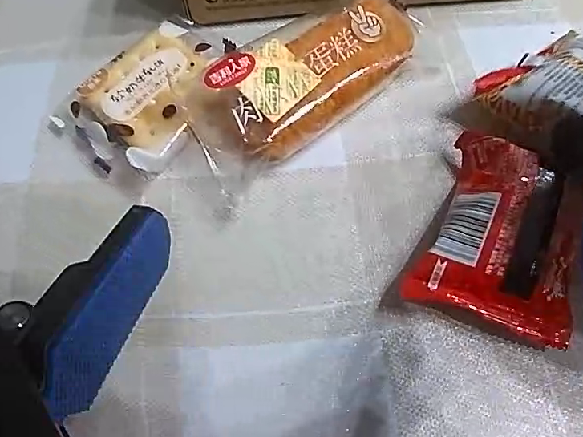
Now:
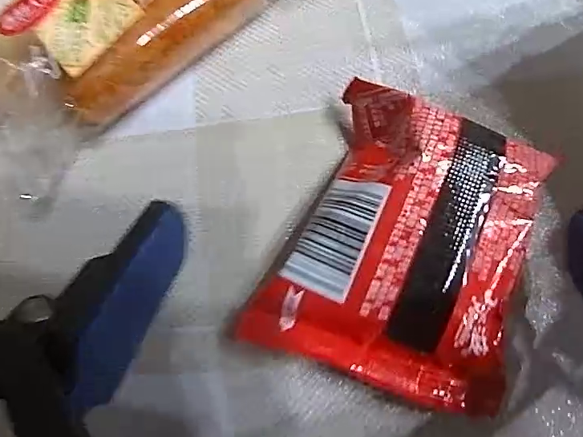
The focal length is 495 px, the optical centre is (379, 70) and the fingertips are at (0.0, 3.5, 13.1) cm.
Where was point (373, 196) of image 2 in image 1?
[490, 200]
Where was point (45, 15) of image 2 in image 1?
[245, 76]
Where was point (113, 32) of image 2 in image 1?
[301, 92]
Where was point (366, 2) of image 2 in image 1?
[458, 83]
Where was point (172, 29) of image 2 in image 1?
[342, 93]
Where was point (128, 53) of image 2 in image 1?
[311, 108]
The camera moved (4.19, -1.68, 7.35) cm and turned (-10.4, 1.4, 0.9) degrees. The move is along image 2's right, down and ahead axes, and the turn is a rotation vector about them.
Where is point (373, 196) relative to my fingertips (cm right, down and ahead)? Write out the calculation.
In image 1: (490, 200)
Lens distortion: small
With the camera's turn undone = (490, 200) rotated by (10.4, -1.4, -0.9) degrees = (476, 105)
Parallax in x = 476 - 373 = 103 px
Pixels from centre = 476 - 379 = 97 px
Depth = (focal length * move right - pixels from centre * move ahead) / parallax = (495 * 4.19 - 97 * 7.35) / 103 = (2074.05 - 712.95) / 103 = 1361.1 / 103 = 13.2 cm
Right of the camera = (x - centre x) * depth / focal length = (373 - 379) * 13.2 / 495 = -0.2 cm
Down from the camera = (y - centre y) * depth / focal length = (196 - 70) * 13.2 / 495 = 3.4 cm
From the fingertips = (right, down, depth) - fingertips = (-0.2, 3.4, 13.2) - (0.0, 3.5, 13.1) = (-0.2, -0.1, 0.1) cm
If I closed now, would that point be between the fingertips? yes
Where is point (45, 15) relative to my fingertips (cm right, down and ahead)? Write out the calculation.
In image 1: (245, 76)
Lens distortion: too large to triangulate
Depth ≈ 14.1 cm
Right of the camera ≈ -11.5 cm
Down from the camera ≈ -1.9 cm
From the fingertips = (right, down, depth) - fingertips = (-11.5, -1.9, 14.1) - (0.0, 3.5, 13.1) = (-11.5, -5.4, 1.0) cm
If I closed now, would that point be between the fingertips? no
